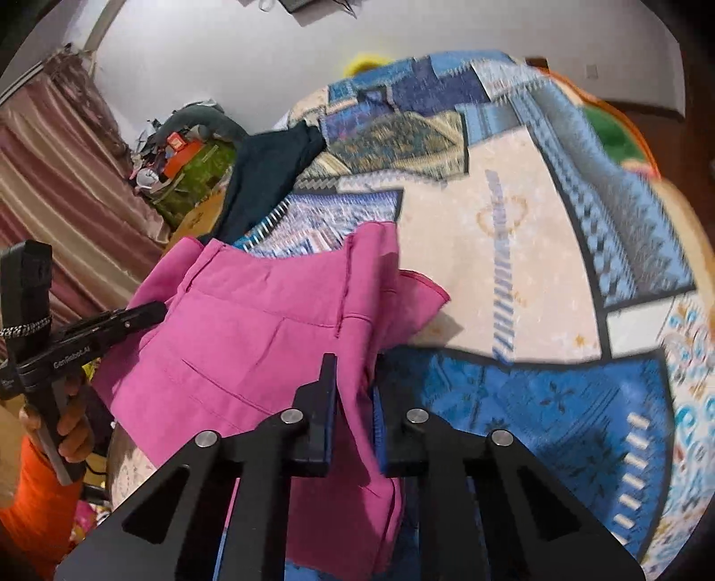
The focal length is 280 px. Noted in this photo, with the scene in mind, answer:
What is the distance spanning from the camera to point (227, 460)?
0.200ft

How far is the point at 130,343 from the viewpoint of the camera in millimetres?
182

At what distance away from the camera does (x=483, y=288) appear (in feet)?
0.562

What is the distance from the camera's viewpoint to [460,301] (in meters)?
0.176

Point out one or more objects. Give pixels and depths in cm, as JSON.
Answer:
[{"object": "blue patchwork-print bed cover", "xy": [536, 250], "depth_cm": 16.0}]

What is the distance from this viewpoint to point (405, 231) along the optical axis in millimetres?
258

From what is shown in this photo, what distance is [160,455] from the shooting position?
0.385 feet

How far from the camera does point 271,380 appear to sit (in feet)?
0.434

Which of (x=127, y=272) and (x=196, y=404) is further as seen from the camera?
(x=127, y=272)

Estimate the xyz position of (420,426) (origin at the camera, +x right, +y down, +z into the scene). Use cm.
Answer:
(2.0, 3.7, 7.2)

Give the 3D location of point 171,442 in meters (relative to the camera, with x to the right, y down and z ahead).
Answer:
(-0.105, 0.086, 0.121)

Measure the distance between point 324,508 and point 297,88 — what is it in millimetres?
1731

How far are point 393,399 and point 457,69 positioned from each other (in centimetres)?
62.0

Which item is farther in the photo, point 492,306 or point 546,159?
point 546,159

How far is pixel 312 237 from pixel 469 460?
0.865 feet

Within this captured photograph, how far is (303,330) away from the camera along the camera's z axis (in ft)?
0.476

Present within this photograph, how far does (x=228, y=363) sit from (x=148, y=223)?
2.017m

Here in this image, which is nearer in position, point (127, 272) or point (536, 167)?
point (536, 167)
